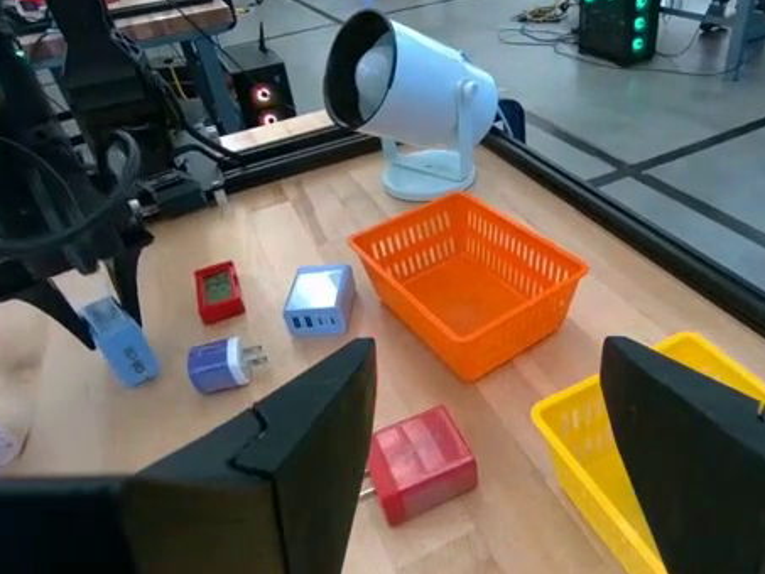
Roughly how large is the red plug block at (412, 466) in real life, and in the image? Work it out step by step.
Real span ≈ 5.4 cm
Edges: (374, 483), (465, 443)
Span in pixels = √((465 - 374)² + (483 - 443)²) = 99 px
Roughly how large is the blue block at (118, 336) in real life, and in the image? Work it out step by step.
Real span ≈ 6.7 cm
Edges: (99, 300), (143, 382)
Span in pixels = √((143 - 99)² + (382 - 300)²) = 93 px
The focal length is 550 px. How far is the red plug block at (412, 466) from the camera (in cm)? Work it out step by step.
Distance = focal length × real span / span in pixels = 550 × 5.4 / 99 = 30.0 cm
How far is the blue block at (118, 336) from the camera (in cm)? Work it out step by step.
Distance = focal length × real span / span in pixels = 550 × 6.7 / 93 = 39.6 cm
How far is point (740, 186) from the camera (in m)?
2.144
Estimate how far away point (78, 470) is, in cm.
34.6
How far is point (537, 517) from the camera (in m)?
0.294
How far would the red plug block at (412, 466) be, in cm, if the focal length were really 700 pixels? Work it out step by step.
Distance = focal length × real span / span in pixels = 700 × 5.4 / 99 = 38.2 cm
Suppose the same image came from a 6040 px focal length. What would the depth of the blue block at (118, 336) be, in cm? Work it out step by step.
Distance = focal length × real span / span in pixels = 6040 × 6.7 / 93 = 435.1 cm
